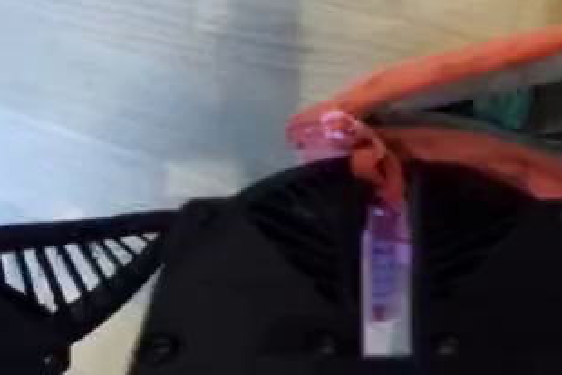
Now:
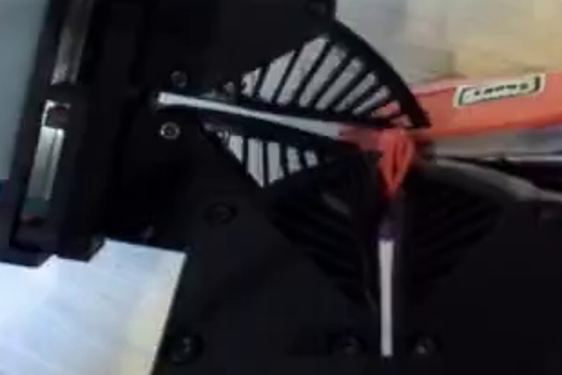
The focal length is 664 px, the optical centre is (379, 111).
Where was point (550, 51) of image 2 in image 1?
[517, 27]
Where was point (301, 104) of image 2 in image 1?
moved
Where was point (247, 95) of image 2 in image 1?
moved
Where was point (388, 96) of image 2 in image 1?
moved
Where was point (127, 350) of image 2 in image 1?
hidden
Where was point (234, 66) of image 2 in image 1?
moved
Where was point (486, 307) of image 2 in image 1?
on the gripper
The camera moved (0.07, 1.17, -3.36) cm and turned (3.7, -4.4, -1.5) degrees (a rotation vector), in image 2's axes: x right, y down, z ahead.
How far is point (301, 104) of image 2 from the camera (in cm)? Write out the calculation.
Same point in image 1: it moved, so can't triangulate
Estimated depth ≈ 21.1 cm
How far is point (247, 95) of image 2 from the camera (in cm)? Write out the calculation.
Same point in image 1: it moved, so can't triangulate
Estimated depth ≈ 20.4 cm
